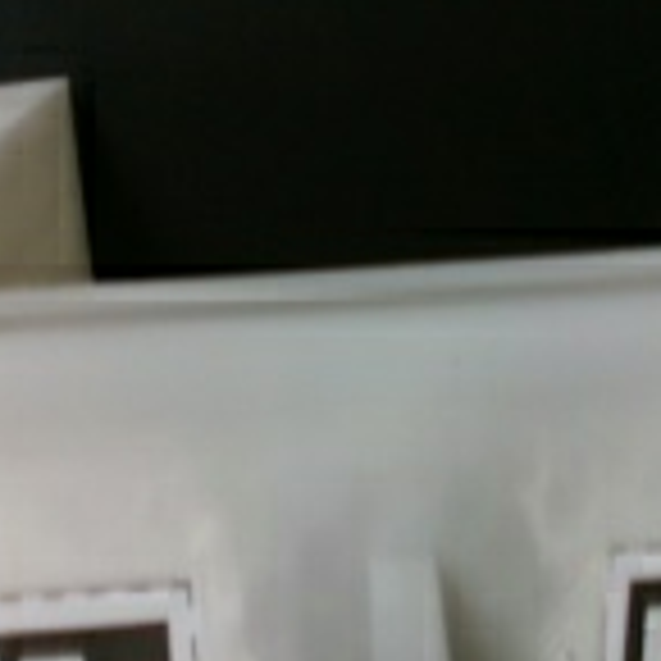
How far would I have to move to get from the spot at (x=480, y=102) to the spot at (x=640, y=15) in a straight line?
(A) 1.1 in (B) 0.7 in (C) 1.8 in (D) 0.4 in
(A) 1.1 in
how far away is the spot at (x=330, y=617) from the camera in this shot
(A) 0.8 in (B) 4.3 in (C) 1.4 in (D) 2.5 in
(B) 4.3 in
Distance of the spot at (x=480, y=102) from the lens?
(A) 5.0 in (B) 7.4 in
(A) 5.0 in
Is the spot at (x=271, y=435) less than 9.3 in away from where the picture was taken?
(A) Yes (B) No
(A) Yes
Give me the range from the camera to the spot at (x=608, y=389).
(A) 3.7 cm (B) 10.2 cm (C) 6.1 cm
(B) 10.2 cm
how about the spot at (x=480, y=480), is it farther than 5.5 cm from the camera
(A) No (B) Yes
(B) Yes
